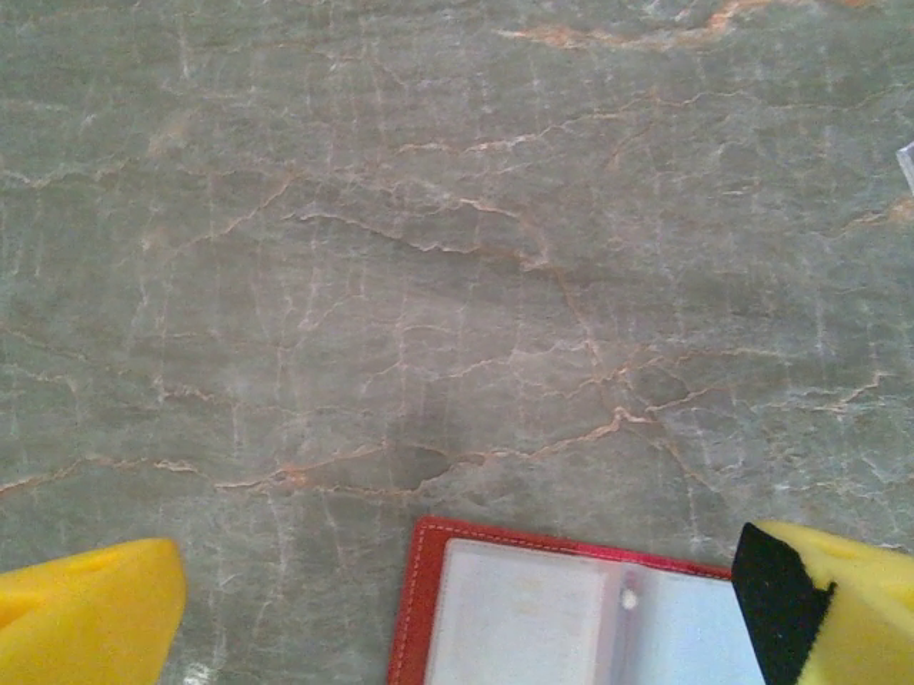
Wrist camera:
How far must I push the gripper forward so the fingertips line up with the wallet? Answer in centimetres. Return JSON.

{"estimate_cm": 6.9}

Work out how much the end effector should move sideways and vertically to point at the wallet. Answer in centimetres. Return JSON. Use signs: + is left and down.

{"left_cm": -1.7, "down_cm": 9.8}

